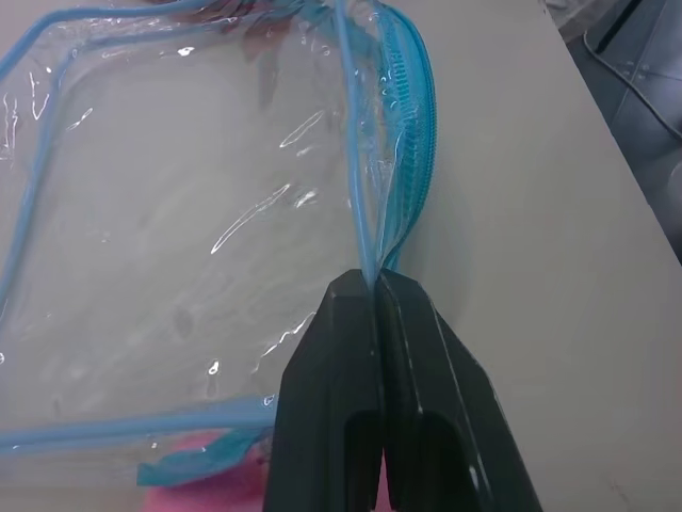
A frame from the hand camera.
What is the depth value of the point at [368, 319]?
72mm

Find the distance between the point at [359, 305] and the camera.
76mm

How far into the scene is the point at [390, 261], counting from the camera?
98mm

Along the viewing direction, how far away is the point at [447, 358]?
66mm

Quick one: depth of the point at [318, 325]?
74mm

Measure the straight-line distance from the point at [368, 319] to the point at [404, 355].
10mm

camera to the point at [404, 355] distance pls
65mm

